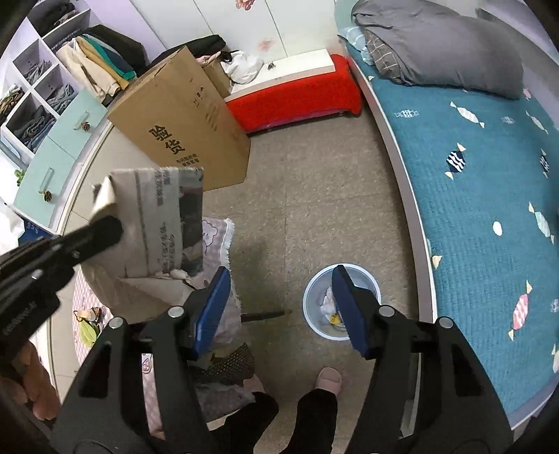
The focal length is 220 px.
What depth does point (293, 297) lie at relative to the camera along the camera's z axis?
3.011 feet

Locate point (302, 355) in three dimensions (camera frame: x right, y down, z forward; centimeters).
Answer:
(8.5, 60.9, 78.8)

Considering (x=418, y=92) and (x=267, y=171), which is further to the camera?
(x=267, y=171)

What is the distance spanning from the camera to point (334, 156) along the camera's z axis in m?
1.175

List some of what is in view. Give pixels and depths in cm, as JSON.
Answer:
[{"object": "pale blue bin", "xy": [314, 290], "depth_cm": 70.1}]

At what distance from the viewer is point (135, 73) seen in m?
0.815

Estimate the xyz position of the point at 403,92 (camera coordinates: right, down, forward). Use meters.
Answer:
(0.495, -0.501, 0.671)

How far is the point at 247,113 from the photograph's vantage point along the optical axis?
123.2 centimetres

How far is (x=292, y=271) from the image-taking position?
0.974 meters

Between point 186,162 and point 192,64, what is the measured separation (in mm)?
566

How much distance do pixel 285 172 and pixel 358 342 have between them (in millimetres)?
1207

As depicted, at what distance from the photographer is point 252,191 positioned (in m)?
1.257

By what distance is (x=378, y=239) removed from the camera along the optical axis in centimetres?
90.2

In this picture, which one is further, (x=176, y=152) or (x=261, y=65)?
(x=261, y=65)

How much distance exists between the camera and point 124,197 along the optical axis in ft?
0.353

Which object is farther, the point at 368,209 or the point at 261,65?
the point at 261,65

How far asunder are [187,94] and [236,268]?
89.0cm

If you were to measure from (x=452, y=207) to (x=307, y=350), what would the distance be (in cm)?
77.5
